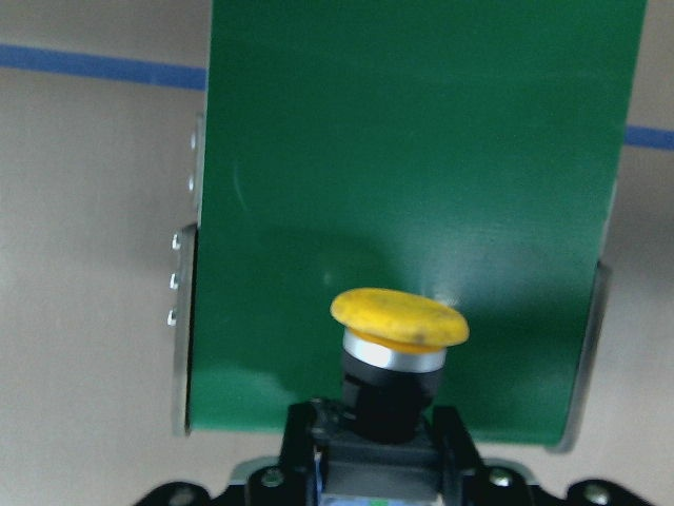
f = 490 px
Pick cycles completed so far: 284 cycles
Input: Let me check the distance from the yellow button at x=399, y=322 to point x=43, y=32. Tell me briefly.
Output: About 21.3 centimeters.
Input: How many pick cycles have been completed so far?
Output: 284 pick cycles have been completed so far.
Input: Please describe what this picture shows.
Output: A dark gripper at the bottom edge is by a yellow-capped object with a silver band and black base, in front of a green rectangular surface on a pale background with a blue stripe.
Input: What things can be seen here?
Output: A yellow-topped object with a silver and black base, a green panel with metal side pieces, a blue stripe, and dark gripper parts.
